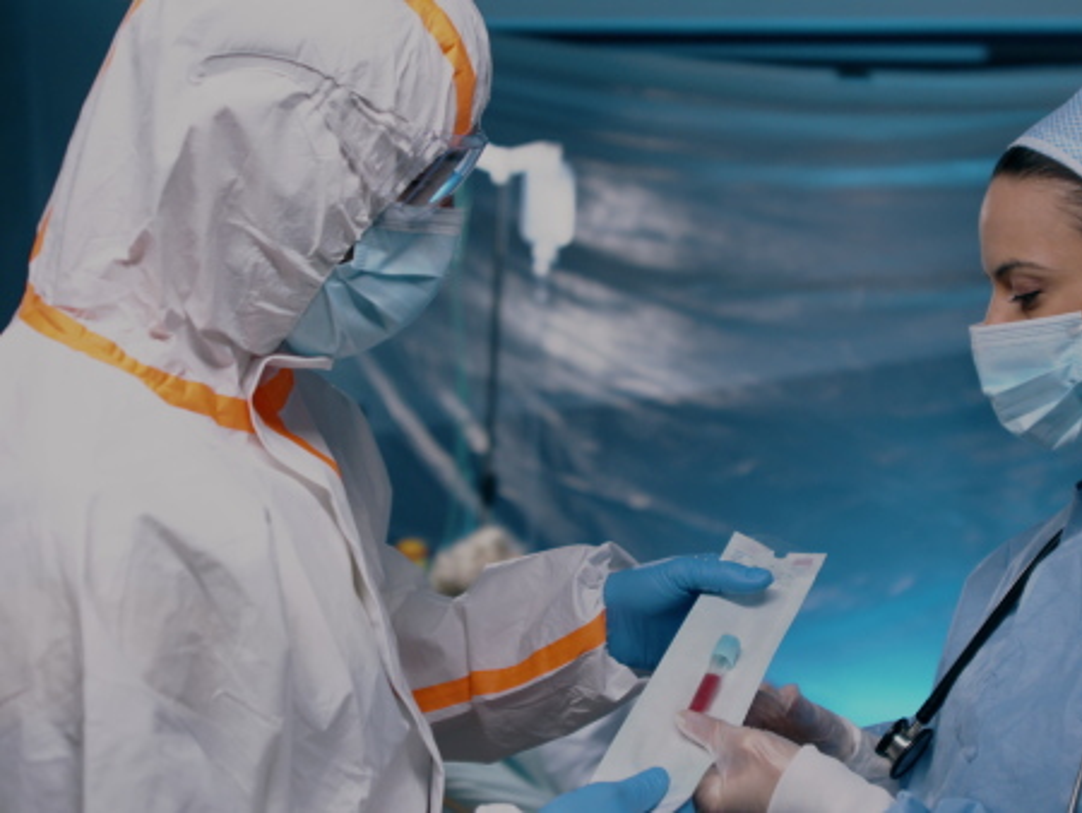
Q1. From the viewpoint of this shot, is pixel (183, 99) under 2 m away? Return a boolean.
A1. true

Q2. Find the distance between the face mask located at (1061, 383) and the camera. Round it.
A2. around 1.16 m

Q3. Estimate the distance from the camera to the blue latex glove located at (667, 602). Round it.
A3. around 1.30 m

Q4. Camera distance of pixel (246, 147)? Round it.
A4. around 1.09 m

Q5. In three-dimensional space, how far apart are the blue latex glove located at (667, 602) and the face mask located at (1061, 383)? Round it.
A5. around 0.31 m

Q6. What's the range from the camera to pixel (181, 431)? Round it.
A6. around 1.09 m

Q7. From the camera, how far is pixel (90, 455)? Round it.
A7. around 1.05 m

Q8. Give me the direct distance from pixel (246, 147) to pixel (183, 99). Round it.
A8. around 0.04 m

